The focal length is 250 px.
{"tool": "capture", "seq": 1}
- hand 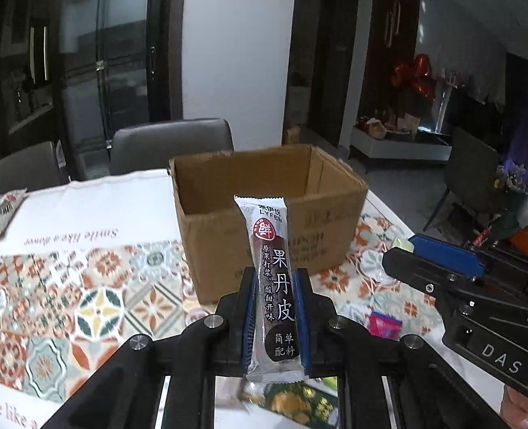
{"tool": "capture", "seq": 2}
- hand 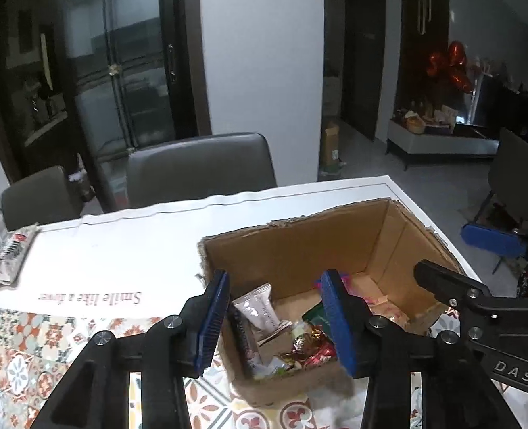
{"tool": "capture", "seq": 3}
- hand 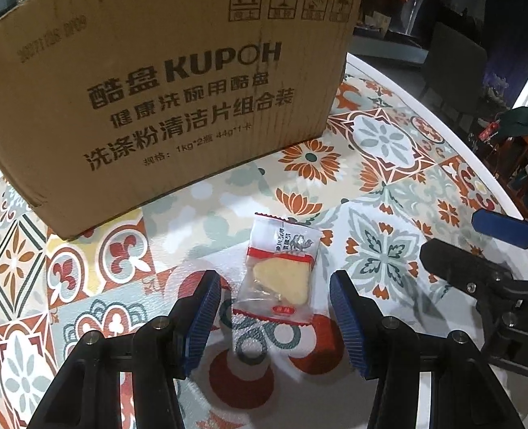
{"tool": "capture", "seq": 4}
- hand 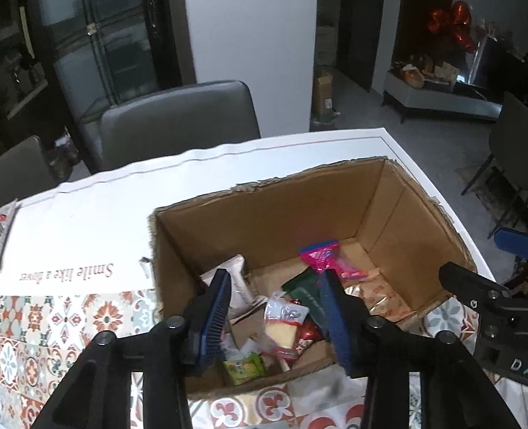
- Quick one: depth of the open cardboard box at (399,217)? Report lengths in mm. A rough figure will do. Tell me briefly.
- Roughly 234 millimeters from the viewpoint.
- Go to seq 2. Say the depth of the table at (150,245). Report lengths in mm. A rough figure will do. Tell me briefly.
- 452 millimeters from the camera.
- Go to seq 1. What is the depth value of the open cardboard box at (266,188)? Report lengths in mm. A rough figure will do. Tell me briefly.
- 419 millimeters from the camera.
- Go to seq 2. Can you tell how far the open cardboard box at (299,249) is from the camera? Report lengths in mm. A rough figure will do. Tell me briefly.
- Roughly 284 millimeters from the viewpoint.
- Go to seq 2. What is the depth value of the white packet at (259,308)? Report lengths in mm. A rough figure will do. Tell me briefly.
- About 286 millimeters from the camera.
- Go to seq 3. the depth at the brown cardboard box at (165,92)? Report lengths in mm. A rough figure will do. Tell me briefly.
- 106 millimeters or so.
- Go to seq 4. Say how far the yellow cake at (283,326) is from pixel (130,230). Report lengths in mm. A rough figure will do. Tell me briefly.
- Straight line: 292 millimeters.
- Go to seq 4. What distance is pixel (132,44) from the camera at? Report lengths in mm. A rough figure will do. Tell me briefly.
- Roughly 895 millimeters from the viewpoint.
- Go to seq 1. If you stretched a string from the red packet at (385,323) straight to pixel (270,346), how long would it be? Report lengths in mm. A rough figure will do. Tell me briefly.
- Approximately 242 millimeters.
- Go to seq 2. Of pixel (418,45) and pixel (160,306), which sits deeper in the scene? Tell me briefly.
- Pixel (418,45), I'd say.
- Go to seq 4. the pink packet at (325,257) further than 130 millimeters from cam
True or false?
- true
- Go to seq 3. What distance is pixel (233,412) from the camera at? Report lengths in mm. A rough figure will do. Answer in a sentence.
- It's roughly 98 millimeters from the lens.
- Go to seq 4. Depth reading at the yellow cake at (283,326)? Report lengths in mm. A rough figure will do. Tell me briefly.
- 243 millimeters, roughly.
